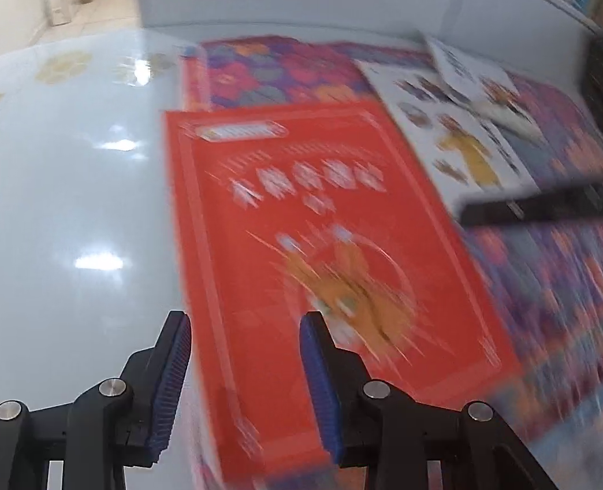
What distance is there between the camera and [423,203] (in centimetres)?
22.0

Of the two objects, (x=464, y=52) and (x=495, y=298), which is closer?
(x=495, y=298)

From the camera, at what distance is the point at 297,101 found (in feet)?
1.094

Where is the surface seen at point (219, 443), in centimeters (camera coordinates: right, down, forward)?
(-3.1, 8.3, 12.9)

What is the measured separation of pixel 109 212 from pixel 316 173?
6.52 inches

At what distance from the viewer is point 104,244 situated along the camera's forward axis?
0.776 ft

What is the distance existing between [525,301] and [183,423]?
0.286 meters

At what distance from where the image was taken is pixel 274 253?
18.3cm

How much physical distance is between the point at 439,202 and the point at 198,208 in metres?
0.152

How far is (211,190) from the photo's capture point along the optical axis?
0.640ft

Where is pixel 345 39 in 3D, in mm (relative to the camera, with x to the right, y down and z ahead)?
(74, -295, 452)

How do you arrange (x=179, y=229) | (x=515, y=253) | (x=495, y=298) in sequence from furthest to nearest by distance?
(x=515, y=253), (x=495, y=298), (x=179, y=229)

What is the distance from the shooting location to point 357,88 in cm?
36.3

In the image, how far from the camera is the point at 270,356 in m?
0.154

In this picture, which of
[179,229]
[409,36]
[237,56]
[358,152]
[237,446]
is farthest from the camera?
[409,36]

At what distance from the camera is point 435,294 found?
186 mm

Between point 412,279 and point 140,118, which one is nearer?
point 412,279

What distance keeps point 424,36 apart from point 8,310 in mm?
669

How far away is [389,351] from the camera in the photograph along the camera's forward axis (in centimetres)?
16.5

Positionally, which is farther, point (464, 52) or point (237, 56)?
point (464, 52)

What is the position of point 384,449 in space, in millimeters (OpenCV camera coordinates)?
(18, 41, 62)

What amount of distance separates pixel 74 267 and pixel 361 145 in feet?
0.740

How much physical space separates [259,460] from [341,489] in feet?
0.268
